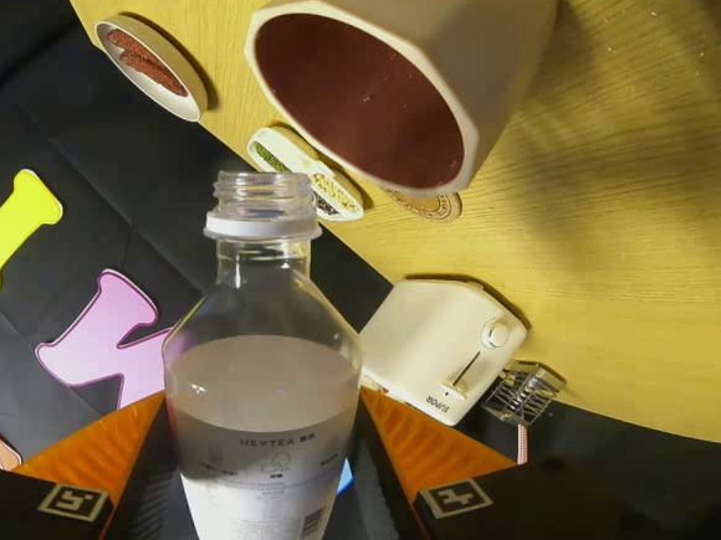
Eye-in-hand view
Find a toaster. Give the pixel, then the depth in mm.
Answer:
column 441, row 349, 406 millimeters
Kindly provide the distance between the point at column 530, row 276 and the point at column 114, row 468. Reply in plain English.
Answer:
Straight-line distance, the point at column 530, row 276 to the point at column 114, row 468: 368 millimeters.
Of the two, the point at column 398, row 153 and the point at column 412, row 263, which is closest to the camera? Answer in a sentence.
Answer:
From the camera's viewpoint, the closer of the point at column 398, row 153 and the point at column 412, row 263 is the point at column 398, row 153.
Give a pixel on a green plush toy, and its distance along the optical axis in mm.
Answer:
I can't answer that: there isn't a green plush toy in the photo.
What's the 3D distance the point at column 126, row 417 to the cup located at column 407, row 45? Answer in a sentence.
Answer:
The Euclidean distance from the point at column 126, row 417 to the cup located at column 407, row 45 measures 142 millimeters.
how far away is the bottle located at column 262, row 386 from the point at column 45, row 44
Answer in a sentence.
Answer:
The distance separating the point at column 45, row 44 and the bottle located at column 262, row 386 is roughly 1076 millimeters.
